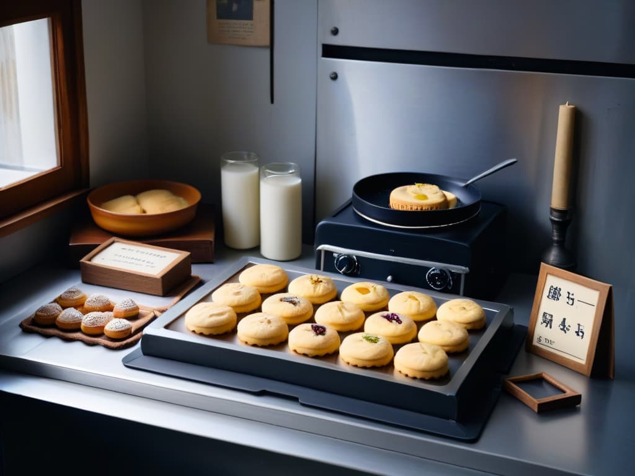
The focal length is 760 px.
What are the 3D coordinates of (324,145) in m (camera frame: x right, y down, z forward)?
(0.02, -0.25, 2.03)

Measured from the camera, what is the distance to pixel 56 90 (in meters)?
1.84

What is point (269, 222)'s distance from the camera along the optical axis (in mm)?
1908

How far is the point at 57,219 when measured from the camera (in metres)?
1.90

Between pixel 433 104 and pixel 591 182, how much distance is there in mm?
423

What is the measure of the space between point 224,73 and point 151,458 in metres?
1.09

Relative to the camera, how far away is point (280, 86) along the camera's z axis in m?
2.03

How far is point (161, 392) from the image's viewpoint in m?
1.37

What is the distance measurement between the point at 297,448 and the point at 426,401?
232 mm

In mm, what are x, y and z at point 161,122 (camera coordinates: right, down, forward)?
(-449, -333, 2176)

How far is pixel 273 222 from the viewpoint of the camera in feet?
6.24

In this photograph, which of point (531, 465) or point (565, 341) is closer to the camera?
point (531, 465)

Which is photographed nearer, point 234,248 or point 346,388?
point 346,388

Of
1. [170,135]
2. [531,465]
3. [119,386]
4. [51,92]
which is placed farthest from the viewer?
[170,135]

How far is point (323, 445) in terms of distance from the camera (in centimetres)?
127

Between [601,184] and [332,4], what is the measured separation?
79 cm

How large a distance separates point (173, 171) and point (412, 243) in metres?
0.88

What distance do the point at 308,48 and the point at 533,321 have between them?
926mm

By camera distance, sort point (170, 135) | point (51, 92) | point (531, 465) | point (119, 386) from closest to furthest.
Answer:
point (531, 465)
point (119, 386)
point (51, 92)
point (170, 135)

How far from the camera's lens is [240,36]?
79.3 inches

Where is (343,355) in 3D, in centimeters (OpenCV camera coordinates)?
(5, 21, 133)

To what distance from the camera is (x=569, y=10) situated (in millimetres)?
1703
